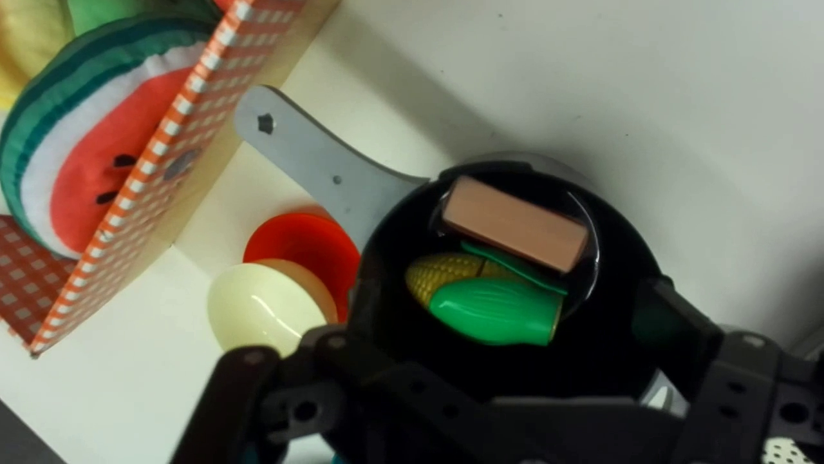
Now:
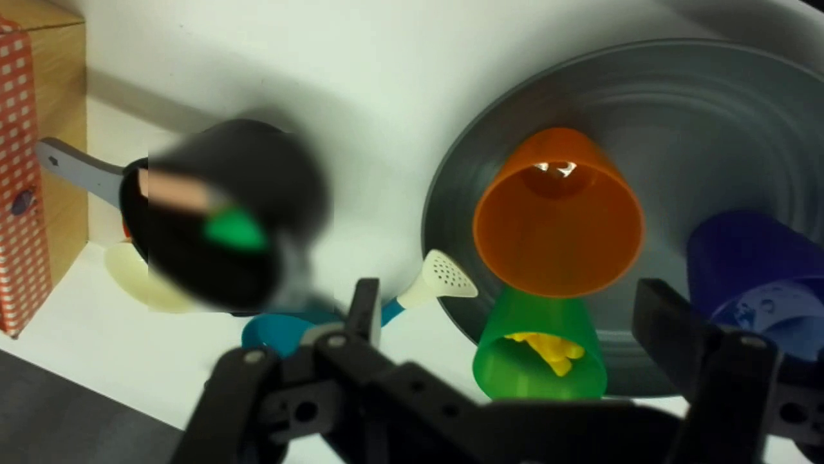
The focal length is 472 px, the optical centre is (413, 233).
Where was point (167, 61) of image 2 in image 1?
[453, 53]
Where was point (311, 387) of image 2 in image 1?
on the gripper
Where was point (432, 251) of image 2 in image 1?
hidden
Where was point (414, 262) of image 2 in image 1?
hidden
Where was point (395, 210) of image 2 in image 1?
hidden
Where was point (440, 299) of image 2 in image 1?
out of view
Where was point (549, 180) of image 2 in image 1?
out of view
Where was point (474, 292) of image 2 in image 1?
out of view
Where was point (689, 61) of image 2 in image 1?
out of view
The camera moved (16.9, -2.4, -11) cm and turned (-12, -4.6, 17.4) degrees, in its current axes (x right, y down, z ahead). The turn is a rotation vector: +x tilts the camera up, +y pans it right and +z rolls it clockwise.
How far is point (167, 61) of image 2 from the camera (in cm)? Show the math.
In image 1: (453, 53)
Lens distortion: small
Corrected for the turn = (453, 53) rotated by (12, 4.6, -17.4) degrees = (419, -83)
Disparity in x = 419 - 167 = 252 px
Pixels from centre = 419 - 413 = 6 px
Depth = (focal length * move right - pixels from centre * move ahead) / disparity = (472 * 16.9 - 6 * (-11)) / 252 = (7976.8 - (-66)) / 252 = 8042.8 / 252 = 31.9 cm
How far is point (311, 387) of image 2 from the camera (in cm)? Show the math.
In image 1: it moves with the camera, so can't triangulate
Estimated depth ~ 11.2 cm
